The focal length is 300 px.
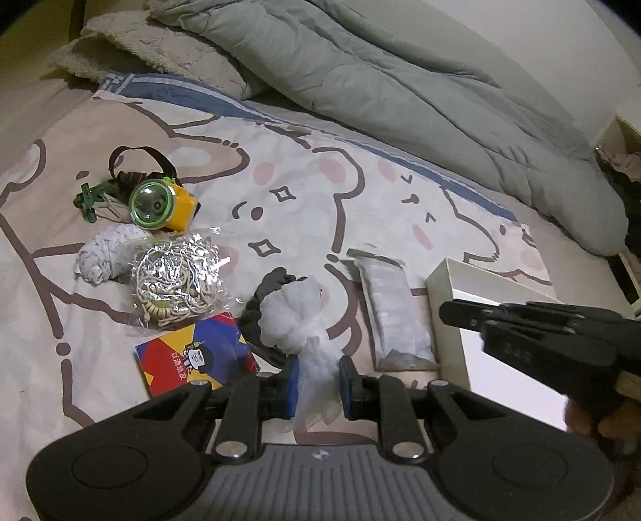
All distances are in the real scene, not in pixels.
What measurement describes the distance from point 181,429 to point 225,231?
29.4 centimetres

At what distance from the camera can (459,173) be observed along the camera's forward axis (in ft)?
2.150

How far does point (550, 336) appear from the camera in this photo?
118mm

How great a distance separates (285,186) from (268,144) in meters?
0.093

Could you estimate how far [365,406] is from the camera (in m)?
0.097

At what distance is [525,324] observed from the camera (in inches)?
5.33

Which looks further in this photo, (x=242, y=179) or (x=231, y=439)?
(x=242, y=179)

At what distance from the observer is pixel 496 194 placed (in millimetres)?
678

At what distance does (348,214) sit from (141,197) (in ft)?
0.876

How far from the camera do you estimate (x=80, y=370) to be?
0.183m

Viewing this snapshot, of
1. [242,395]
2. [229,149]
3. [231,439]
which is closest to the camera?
[231,439]

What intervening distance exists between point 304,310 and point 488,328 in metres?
0.099

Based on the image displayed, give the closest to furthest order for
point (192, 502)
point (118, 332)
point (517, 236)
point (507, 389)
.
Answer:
point (192, 502) → point (118, 332) → point (507, 389) → point (517, 236)

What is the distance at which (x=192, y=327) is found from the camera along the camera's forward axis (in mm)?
233

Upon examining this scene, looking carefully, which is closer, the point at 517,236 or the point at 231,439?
the point at 231,439

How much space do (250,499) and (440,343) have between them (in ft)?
1.041

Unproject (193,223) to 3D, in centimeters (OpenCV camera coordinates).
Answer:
(-14.7, -8.1, 32.3)

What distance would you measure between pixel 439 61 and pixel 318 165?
2.419 feet

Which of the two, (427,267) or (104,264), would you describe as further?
(427,267)

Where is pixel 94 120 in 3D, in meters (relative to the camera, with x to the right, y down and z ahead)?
(-0.357, -0.273, 0.313)

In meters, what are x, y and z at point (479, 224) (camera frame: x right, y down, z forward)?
(0.314, -0.133, 0.516)

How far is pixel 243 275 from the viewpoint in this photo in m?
0.301

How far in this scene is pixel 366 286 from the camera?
1.112 ft
